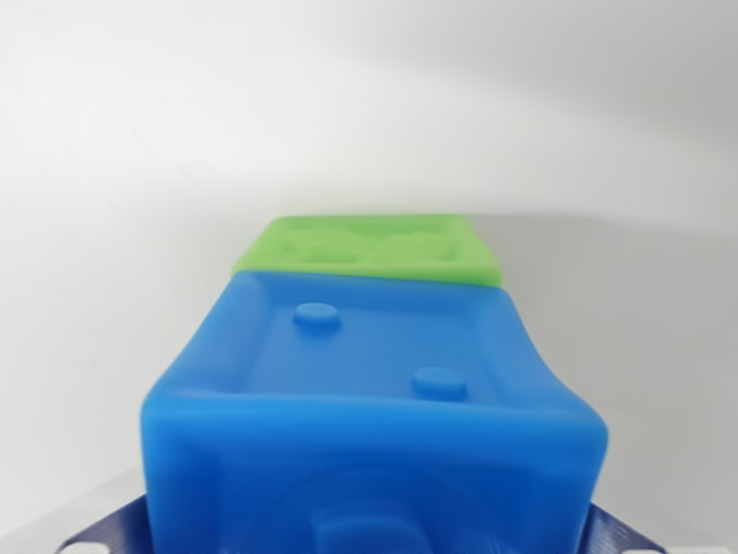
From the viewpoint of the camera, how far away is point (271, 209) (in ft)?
0.529

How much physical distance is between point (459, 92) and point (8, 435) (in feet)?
0.559

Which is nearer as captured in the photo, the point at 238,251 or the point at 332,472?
the point at 332,472

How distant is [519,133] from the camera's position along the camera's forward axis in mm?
155

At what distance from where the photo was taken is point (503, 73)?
0.150 metres

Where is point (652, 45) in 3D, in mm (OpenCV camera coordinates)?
(69, -59, 148)

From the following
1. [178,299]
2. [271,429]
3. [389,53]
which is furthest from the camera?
[178,299]

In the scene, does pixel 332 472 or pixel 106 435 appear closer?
pixel 332 472

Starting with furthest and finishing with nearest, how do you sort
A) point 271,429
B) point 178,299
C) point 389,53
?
point 178,299
point 389,53
point 271,429

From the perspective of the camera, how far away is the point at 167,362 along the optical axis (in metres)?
0.175

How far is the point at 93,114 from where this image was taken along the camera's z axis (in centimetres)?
15.5

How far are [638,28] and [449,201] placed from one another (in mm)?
63

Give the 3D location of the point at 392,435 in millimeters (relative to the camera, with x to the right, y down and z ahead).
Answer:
(2, 19, 73)

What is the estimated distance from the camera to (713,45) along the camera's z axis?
14.8 cm

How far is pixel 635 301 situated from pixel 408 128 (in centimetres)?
8.1

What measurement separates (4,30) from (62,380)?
0.098 metres

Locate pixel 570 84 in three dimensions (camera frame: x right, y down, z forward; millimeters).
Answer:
(49, -50, 151)

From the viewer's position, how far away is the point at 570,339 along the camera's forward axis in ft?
0.563

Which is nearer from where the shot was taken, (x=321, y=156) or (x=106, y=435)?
(x=321, y=156)

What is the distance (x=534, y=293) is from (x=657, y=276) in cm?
3.5

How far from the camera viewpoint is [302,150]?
6.16 inches

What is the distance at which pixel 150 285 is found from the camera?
168 millimetres
